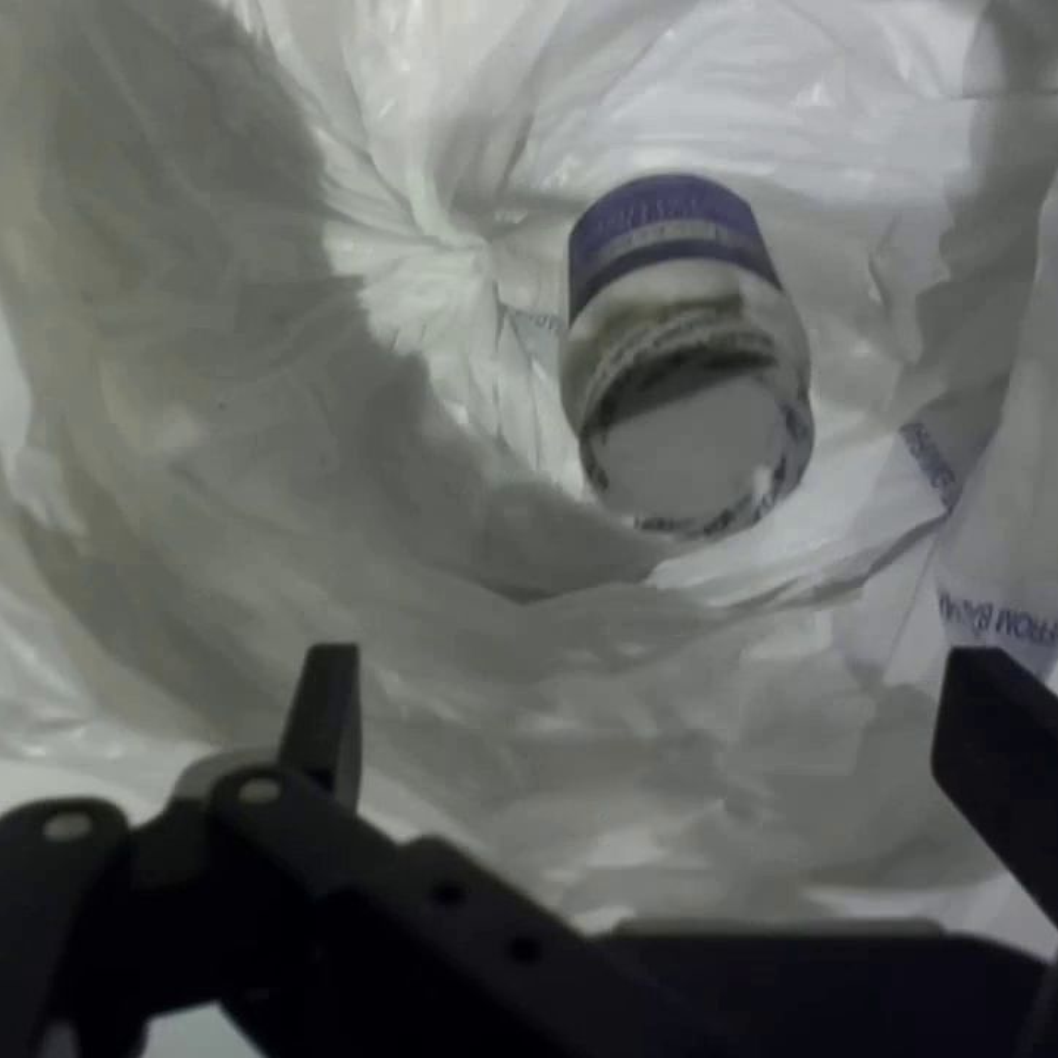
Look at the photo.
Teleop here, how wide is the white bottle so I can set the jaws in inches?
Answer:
1.7in
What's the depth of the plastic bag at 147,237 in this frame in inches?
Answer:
9.9in
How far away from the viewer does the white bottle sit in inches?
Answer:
6.9in
